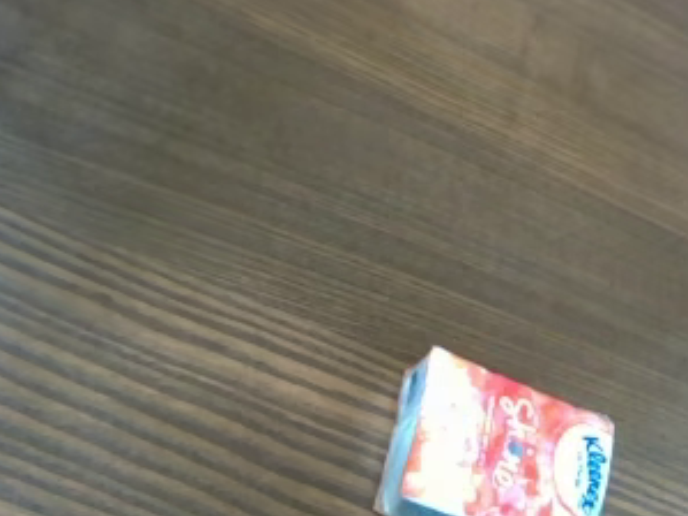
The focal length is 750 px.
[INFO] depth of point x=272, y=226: 28.1 cm.
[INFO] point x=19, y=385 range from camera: 22.7 cm.
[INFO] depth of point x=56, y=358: 23.4 cm.
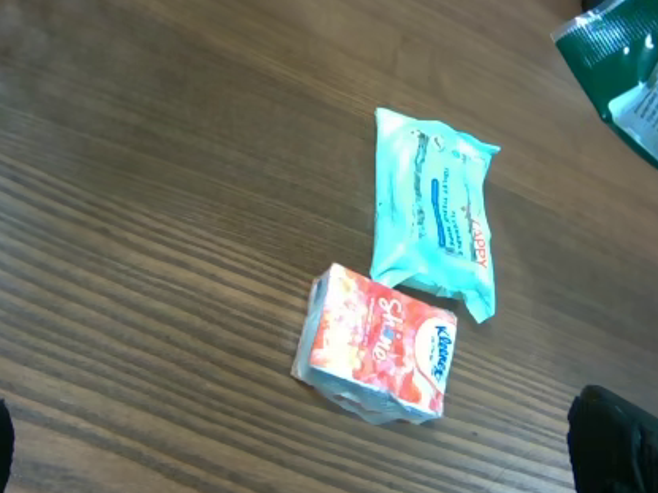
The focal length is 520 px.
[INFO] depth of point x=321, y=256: 28.2 cm.
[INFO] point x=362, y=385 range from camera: 23.3 cm.
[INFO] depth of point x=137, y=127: 26.5 cm.
